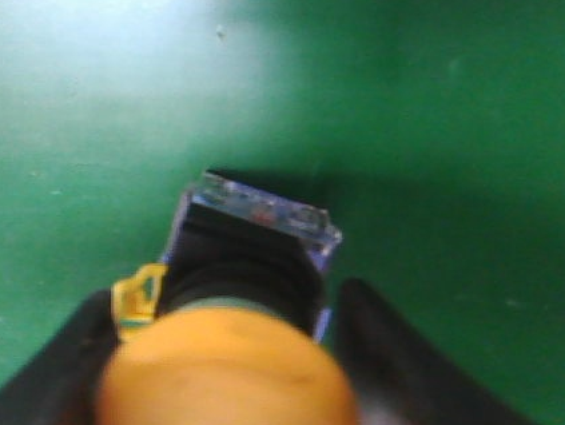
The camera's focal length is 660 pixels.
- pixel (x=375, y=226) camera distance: 161 mm
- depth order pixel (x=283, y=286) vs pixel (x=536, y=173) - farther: pixel (x=536, y=173)
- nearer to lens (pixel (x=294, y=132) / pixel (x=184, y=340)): pixel (x=184, y=340)
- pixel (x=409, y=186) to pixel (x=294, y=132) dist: 30 mm
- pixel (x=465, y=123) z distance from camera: 152 mm
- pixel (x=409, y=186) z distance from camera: 157 mm
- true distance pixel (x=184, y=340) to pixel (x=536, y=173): 100 mm
